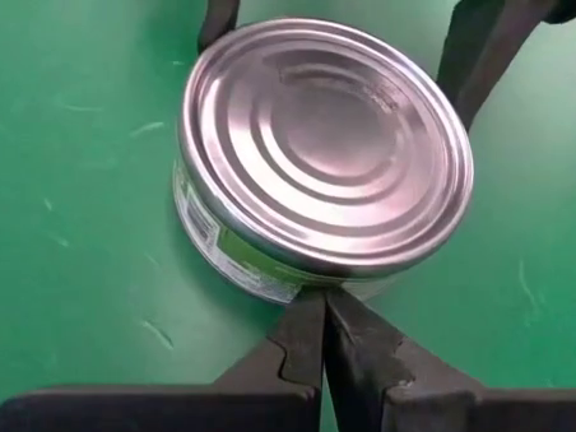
In this image, how far are the gripper's fingertips from the silver-lidded tin at 324,171? Around 3.5 centimetres.
